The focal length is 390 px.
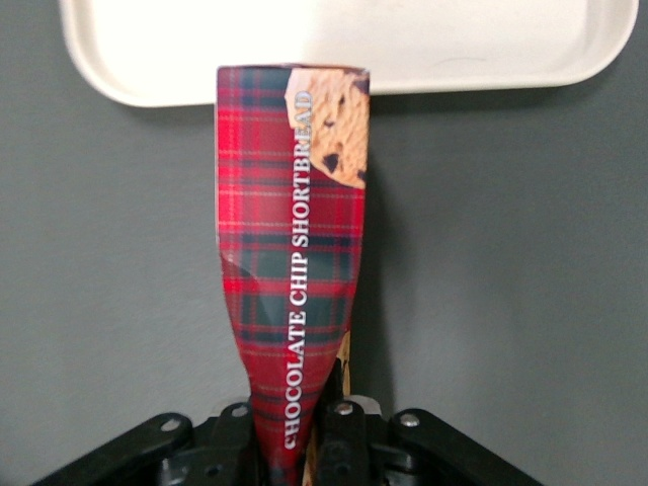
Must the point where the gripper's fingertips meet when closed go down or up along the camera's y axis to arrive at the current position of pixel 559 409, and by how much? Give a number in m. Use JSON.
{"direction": "down", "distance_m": 0.033}

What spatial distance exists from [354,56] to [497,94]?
7.1 centimetres

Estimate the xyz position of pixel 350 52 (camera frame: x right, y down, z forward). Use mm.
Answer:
(11, -92, 183)

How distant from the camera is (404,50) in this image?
0.597 ft

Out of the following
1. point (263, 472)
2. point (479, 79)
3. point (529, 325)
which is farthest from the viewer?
point (529, 325)

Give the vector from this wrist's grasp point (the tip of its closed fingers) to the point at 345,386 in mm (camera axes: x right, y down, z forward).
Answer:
(21, 11, 18)

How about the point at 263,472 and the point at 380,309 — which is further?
the point at 380,309

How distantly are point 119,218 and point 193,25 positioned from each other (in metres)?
0.099

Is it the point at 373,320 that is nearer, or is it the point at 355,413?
the point at 355,413

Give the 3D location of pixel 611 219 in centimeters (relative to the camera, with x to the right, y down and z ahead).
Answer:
(14.1, -1.4, 19.4)

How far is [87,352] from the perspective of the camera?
205mm

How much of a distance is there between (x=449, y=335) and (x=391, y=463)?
0.108 meters

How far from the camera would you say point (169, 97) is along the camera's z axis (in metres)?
0.183

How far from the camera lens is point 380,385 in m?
0.206

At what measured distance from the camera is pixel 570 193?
7.59 inches

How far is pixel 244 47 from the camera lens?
0.599ft

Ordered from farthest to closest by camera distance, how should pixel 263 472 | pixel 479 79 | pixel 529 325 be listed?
pixel 529 325
pixel 479 79
pixel 263 472

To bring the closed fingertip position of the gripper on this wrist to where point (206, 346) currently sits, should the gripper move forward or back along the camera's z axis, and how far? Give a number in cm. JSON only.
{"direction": "forward", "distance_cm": 4.0}

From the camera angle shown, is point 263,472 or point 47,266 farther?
point 47,266

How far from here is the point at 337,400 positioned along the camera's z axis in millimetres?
121

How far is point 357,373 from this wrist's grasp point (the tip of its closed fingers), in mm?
52

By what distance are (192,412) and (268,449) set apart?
0.115 meters

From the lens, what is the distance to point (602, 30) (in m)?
0.175

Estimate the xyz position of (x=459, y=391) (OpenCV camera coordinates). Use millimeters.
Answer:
(70, 75, 206)

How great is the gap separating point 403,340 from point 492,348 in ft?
0.153

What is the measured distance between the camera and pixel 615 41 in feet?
0.565

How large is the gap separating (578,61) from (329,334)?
0.171m
